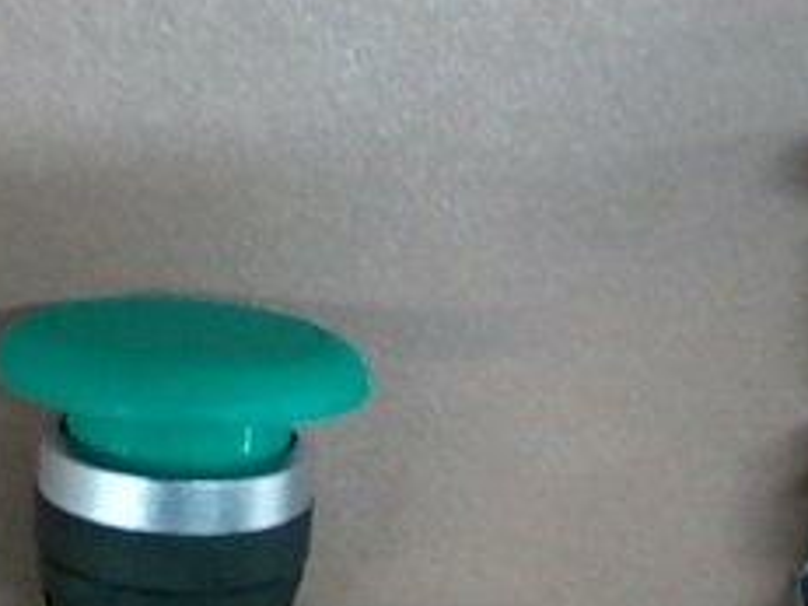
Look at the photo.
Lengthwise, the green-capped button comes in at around 0.035 metres.
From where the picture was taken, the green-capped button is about 0.127 metres away.
